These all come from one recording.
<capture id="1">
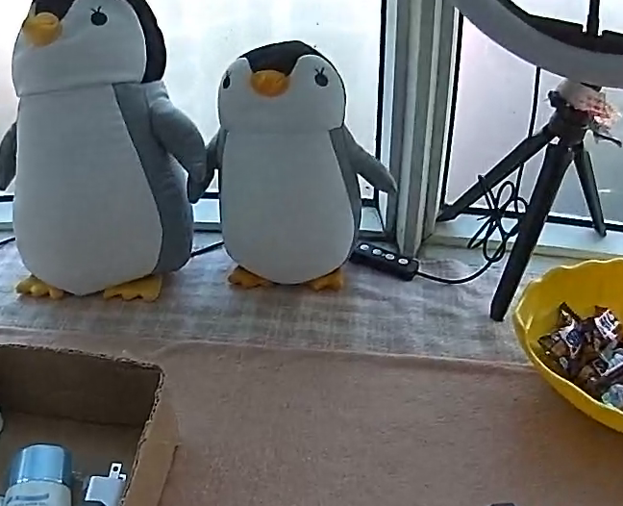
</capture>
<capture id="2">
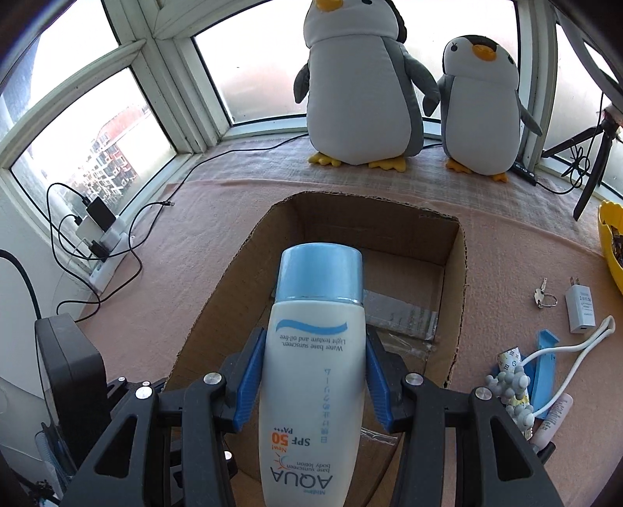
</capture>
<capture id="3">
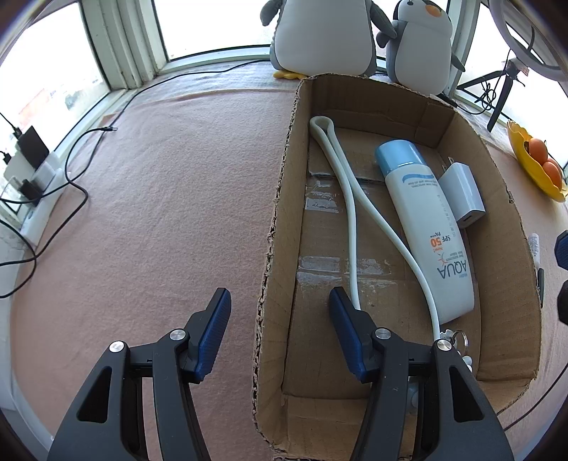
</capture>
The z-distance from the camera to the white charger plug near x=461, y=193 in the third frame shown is thirteen centimetres.
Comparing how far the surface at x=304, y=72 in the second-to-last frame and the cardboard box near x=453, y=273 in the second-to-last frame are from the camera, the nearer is the cardboard box near x=453, y=273 in the second-to-last frame.
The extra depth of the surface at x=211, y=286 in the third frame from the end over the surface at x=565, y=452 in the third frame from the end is seventeen centimetres.
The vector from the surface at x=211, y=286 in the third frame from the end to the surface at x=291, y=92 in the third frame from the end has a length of twenty centimetres.
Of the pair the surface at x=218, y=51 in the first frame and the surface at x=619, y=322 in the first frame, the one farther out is the surface at x=218, y=51 in the first frame.
